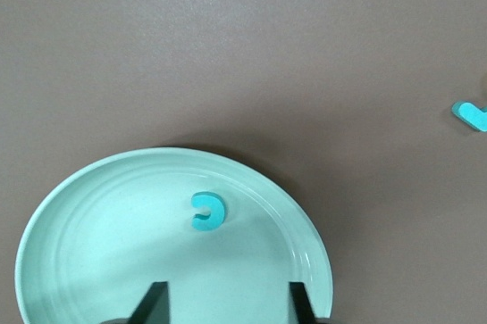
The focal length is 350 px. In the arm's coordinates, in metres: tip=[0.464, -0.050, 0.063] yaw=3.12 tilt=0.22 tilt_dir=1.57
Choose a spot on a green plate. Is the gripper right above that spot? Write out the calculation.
Green plate: pixel (113, 231)
Where the gripper would land: (233, 231)
Gap right in the image ≈ -0.079 m
Gap up in the image ≈ 0.001 m
Image right, in the arm's axes = (cos(yaw), sin(yaw)) = (cos(3.12), sin(3.12)) = (-1.000, 0.022)
Image up, in the arm's axes = (-sin(yaw), cos(yaw)) = (-0.022, -1.000)
Move = gap right × image right + gap up × image up = -0.079 × (-1.000, 0.022) + 0.001 × (-0.022, -1.000) = (0.079, -0.003) m
Target = tip + move = (0.464, -0.050) + (0.079, -0.003) = (0.543, -0.053) m
Distance to move = √(0.079² + (-0.003)²) = 0.079 m
Lined up (within 0.02 m)? 0.079 ≥ 0.02, so no
